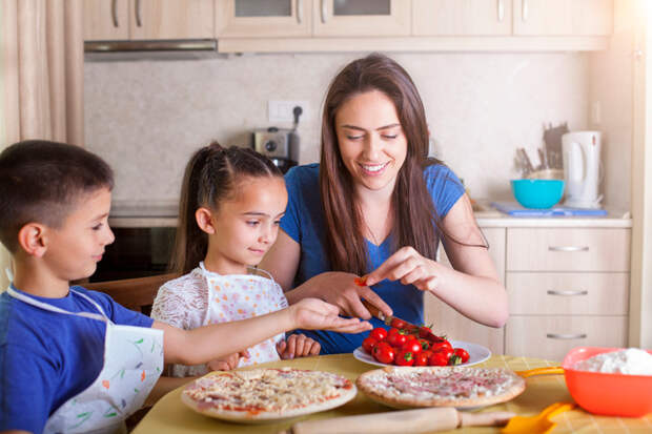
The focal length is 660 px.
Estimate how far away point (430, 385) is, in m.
0.94
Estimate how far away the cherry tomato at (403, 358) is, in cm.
109.6
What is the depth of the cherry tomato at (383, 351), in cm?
110.5
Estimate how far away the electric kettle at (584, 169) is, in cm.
302.1
